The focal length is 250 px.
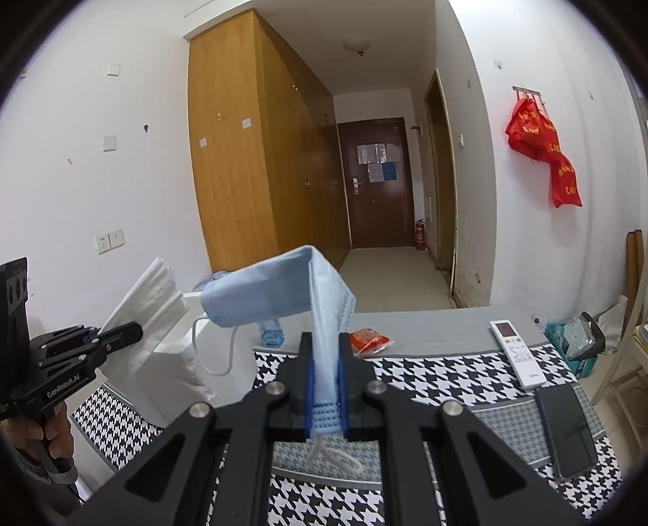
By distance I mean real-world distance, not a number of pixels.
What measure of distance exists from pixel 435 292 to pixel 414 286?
261 mm

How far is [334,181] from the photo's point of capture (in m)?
3.07

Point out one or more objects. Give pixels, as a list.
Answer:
- red bag (543, 154)

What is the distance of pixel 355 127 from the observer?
3311 millimetres

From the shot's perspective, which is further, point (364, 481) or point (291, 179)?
point (291, 179)

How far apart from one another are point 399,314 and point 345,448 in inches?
13.42

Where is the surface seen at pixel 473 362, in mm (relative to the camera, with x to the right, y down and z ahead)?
(253, 148, 348)

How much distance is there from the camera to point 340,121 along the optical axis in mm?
3331

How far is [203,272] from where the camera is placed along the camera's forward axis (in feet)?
5.32

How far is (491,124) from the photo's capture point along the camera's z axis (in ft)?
2.82

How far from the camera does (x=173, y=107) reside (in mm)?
1166

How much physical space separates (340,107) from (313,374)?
413.9 centimetres

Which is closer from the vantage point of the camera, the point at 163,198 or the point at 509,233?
the point at 509,233

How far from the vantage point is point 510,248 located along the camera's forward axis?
1.06 m

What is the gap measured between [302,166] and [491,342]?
1.94 meters

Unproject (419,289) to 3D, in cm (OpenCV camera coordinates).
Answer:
(93.8, 14.3, 231.8)

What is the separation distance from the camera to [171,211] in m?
1.31

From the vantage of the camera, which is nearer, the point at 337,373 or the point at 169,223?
the point at 337,373
